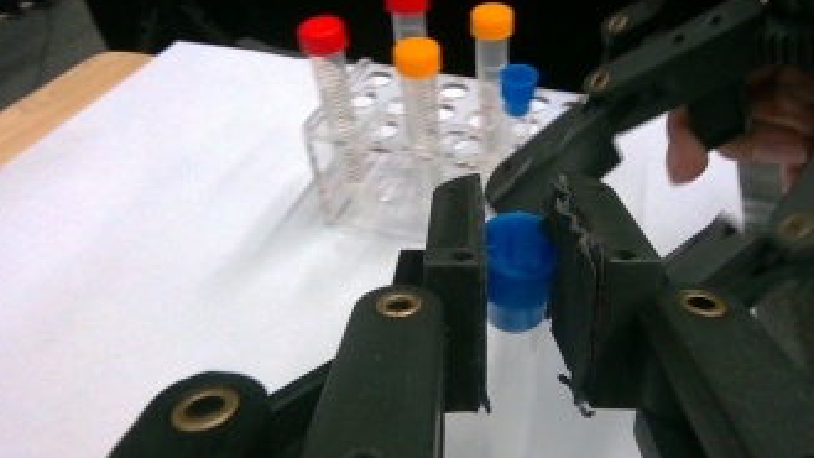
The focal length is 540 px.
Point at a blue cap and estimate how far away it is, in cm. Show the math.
Pixel: (520, 251)
Edges: (519, 213), (523, 329)
Size in pixels = sqrt((523 - 519)**2 + (329 - 213)**2) = 116 px
True size ~ 2.1 cm
Distance = focal length * true size / size in pixels = 540 * 2.1 / 116 = 9.8 cm
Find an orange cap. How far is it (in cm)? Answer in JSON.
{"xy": [419, 50], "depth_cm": 24.8}
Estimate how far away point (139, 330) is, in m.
0.279
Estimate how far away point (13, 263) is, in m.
0.312
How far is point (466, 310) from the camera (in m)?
0.078
